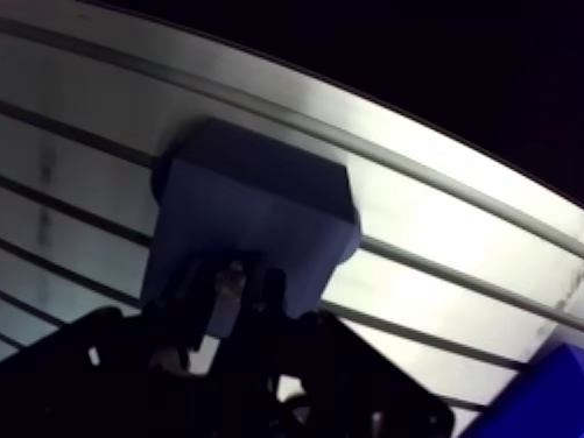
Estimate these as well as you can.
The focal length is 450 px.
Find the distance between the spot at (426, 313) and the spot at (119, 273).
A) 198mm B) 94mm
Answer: A) 198mm
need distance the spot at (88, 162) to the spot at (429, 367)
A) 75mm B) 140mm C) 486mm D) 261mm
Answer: D) 261mm
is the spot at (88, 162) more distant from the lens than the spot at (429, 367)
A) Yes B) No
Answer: B) No
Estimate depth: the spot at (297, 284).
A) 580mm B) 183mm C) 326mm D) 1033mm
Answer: B) 183mm
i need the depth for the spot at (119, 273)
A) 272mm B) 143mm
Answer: A) 272mm
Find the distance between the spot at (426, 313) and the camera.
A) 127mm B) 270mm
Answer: B) 270mm
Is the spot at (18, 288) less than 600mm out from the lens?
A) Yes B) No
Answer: A) Yes
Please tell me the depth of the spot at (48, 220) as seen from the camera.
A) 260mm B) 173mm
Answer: A) 260mm
